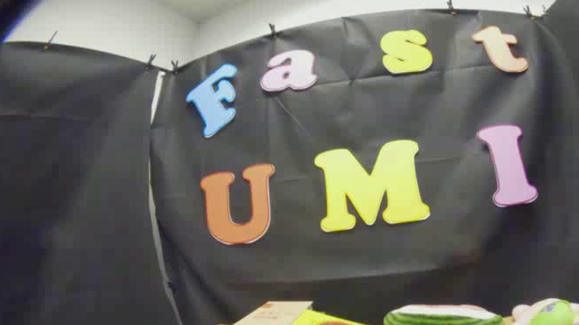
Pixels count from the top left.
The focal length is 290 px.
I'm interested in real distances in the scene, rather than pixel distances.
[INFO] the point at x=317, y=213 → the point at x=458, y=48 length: 863 millimeters
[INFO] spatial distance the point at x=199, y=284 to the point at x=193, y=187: 441 millimeters
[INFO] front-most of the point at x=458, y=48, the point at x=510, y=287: the point at x=510, y=287
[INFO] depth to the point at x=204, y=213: 1095 millimeters
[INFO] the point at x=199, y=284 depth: 1030 millimeters
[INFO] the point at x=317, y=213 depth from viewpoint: 904 millimeters
